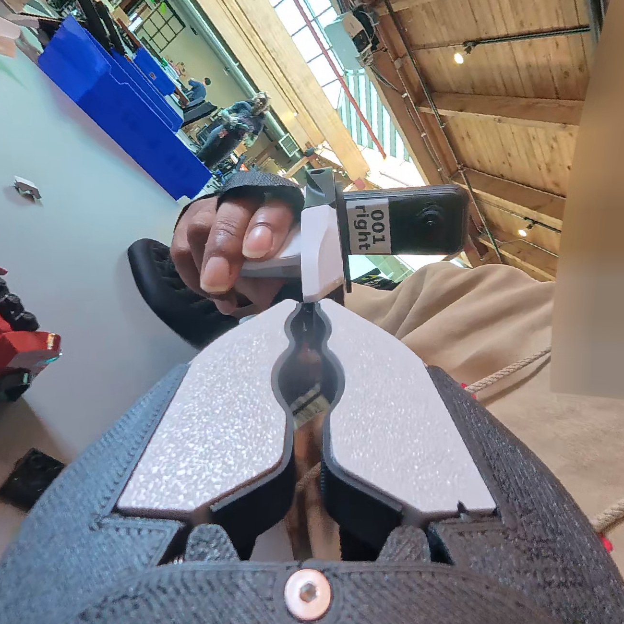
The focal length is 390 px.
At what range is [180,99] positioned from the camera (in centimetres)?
338.5

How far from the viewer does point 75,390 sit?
0.602 feet

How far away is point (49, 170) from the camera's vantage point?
0.34m

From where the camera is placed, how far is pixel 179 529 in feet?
0.20

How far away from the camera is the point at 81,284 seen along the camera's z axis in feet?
0.83

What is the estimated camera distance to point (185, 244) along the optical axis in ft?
0.77

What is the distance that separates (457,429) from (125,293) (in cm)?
27.8

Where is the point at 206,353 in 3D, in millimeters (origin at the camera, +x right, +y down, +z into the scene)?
(-27, 11, 99)

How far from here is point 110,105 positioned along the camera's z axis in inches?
25.63

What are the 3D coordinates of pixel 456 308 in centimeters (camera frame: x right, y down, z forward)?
(12.9, -0.1, 34.8)

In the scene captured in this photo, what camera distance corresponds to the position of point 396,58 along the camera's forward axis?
190.36 inches

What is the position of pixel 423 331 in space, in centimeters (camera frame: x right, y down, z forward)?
(9.7, 1.9, 33.8)

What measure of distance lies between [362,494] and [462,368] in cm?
25.6

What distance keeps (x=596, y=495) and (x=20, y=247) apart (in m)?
0.34

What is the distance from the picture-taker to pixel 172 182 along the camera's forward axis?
809 millimetres
